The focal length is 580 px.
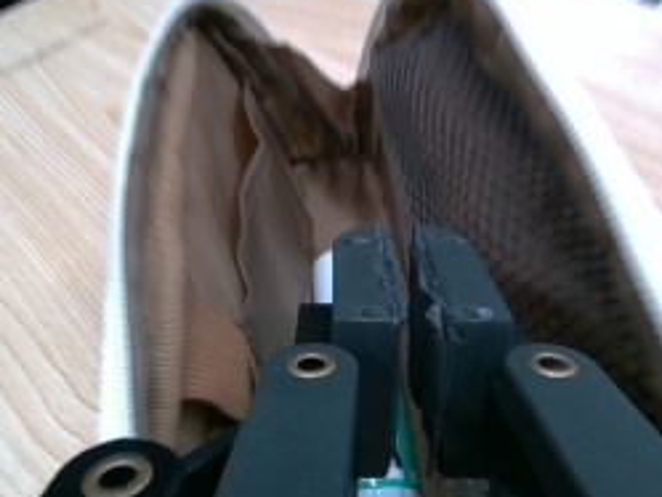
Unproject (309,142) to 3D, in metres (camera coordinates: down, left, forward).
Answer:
(-0.044, 0.009, 0.241)

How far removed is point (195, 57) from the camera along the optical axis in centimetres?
16.9

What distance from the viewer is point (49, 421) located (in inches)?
8.06

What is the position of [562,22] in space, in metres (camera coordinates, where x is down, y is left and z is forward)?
(-0.125, -0.128, 0.312)

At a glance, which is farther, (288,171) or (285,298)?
(288,171)

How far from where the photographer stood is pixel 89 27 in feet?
1.21

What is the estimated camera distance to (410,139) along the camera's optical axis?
0.568 feet

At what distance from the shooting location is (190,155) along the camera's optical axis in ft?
0.48

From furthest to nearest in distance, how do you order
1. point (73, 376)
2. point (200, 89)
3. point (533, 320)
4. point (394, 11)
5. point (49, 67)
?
point (49, 67), point (73, 376), point (394, 11), point (200, 89), point (533, 320)

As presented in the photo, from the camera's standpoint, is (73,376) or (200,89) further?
(73,376)

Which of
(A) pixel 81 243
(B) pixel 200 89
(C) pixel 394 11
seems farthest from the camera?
(A) pixel 81 243

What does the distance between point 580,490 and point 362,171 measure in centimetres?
20.0

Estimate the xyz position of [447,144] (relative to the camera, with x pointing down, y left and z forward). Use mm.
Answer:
(-28, -31, 153)

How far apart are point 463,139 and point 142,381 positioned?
3.93 inches

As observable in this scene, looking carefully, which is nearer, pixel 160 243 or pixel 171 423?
pixel 171 423

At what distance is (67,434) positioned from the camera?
200 mm

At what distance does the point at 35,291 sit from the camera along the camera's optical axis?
24.1 centimetres

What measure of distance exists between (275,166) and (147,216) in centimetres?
9.0

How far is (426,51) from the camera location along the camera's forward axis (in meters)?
0.17

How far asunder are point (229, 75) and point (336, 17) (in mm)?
168

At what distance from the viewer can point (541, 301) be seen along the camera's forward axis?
102 mm

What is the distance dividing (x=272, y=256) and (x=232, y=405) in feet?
0.30

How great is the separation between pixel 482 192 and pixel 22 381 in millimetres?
181
